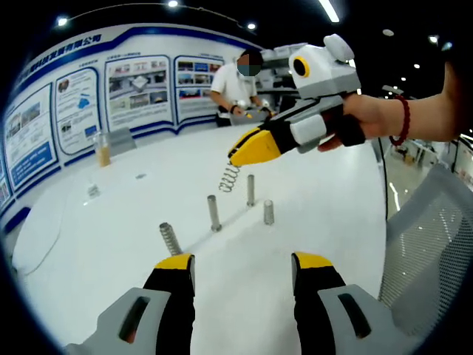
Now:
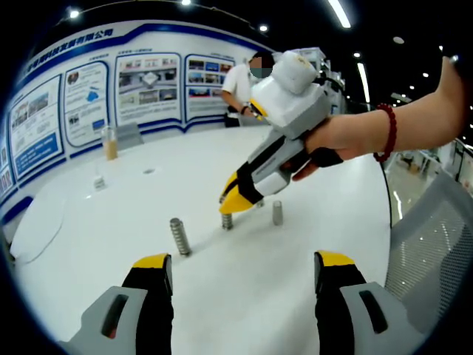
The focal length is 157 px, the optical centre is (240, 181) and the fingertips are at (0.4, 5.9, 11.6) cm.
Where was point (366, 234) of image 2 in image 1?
[360, 228]
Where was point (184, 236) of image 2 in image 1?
[174, 240]
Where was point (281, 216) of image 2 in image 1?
[273, 214]
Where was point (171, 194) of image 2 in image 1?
[163, 198]
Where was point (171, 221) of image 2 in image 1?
[160, 226]
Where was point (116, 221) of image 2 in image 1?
[112, 228]
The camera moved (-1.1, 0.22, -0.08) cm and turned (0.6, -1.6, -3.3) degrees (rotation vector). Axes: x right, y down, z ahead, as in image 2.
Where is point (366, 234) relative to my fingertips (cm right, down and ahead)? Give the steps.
Same point in image 1: (360, 228)
Lens distortion: too large to triangulate
Depth ≈ 19.2 cm
Right of the camera ≈ 21.5 cm
Down from the camera ≈ 9.1 cm
From the fingertips = (right, down, depth) − fingertips = (21.5, 9.1, 19.2) − (0.4, 5.9, 11.6) = (21.1, 3.2, 7.6) cm
Would the fingertips close on that exact spot? no
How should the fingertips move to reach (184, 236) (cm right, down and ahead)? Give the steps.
Same point in image 1: (174, 240)
Lens distortion: too large to triangulate
Depth ≈ 17.0 cm
Right of the camera ≈ -6.6 cm
Down from the camera ≈ 6.5 cm
From the fingertips = (right, down, depth) − fingertips = (-6.6, 6.5, 17.0) − (0.4, 5.9, 11.6) = (-7.0, 0.6, 5.4) cm
Would the fingertips close on that exact spot? no
